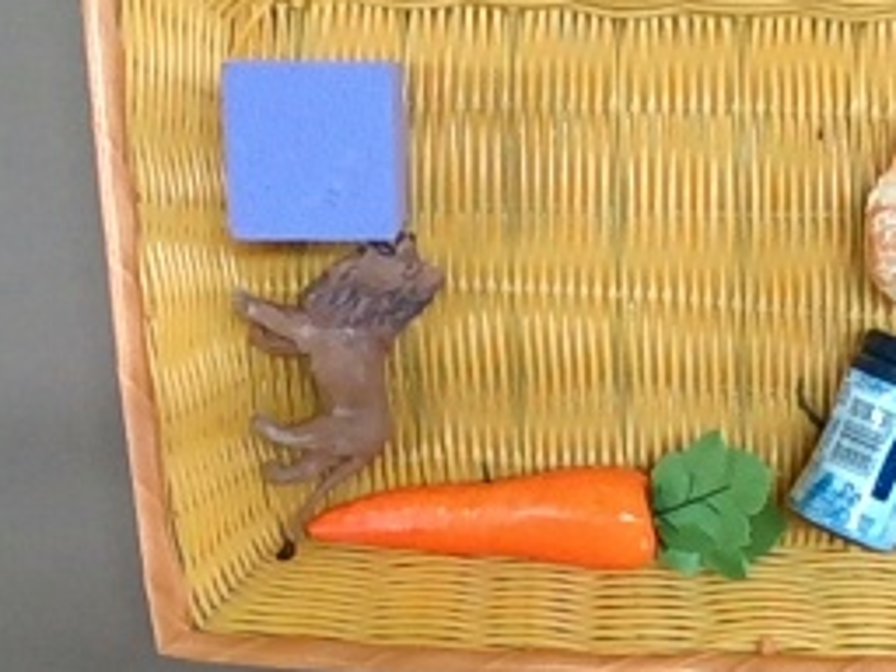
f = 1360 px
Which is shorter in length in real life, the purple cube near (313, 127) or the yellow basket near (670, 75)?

purple cube

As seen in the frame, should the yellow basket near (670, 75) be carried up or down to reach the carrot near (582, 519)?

down

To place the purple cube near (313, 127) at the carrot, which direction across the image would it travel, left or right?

right

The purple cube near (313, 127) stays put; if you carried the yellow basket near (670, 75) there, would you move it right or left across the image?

left

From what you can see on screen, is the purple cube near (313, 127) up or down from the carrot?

up

